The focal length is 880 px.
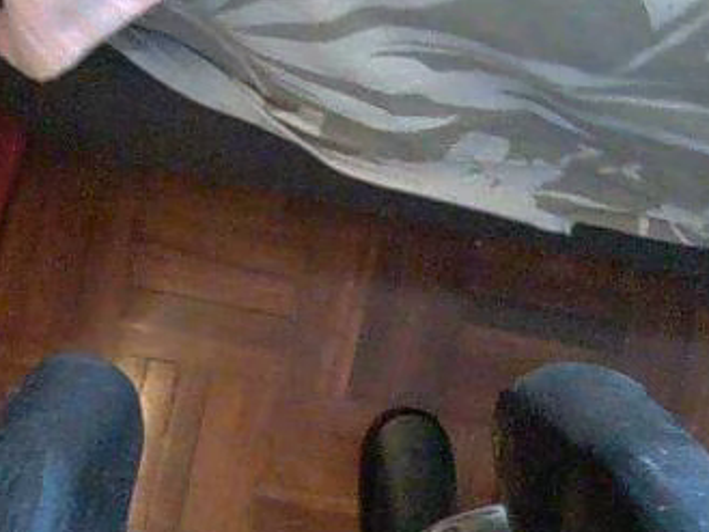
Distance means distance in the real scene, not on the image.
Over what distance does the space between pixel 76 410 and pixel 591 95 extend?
11.74 inches

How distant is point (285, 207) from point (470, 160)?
0.27m

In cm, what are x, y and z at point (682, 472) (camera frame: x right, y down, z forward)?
(2.7, 1.7, 7.3)

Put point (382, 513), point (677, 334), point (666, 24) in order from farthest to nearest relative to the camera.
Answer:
point (677, 334) > point (382, 513) > point (666, 24)

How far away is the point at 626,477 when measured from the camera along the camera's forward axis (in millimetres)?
74

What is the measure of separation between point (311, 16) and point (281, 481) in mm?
422

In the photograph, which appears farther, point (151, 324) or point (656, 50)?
point (151, 324)

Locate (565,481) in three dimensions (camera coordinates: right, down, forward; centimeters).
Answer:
(2.0, 2.1, 8.5)

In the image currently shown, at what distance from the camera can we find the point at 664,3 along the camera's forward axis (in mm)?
288

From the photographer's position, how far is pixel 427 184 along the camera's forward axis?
0.45 m

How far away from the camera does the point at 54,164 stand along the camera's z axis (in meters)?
0.65

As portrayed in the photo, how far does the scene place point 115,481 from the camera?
0.08 metres

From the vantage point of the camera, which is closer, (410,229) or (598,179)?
(598,179)

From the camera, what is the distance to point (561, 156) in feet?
1.34

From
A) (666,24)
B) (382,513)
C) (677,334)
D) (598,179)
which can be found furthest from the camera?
(677,334)

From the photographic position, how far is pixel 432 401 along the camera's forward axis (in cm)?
67.2

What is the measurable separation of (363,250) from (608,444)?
596 mm

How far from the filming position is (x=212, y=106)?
1.359 feet

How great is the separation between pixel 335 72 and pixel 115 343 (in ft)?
1.20

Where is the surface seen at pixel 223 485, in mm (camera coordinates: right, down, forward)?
(-102, 170, 649)

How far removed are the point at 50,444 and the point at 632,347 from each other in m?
0.67

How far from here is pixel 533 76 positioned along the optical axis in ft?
1.10

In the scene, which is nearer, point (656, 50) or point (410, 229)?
point (656, 50)
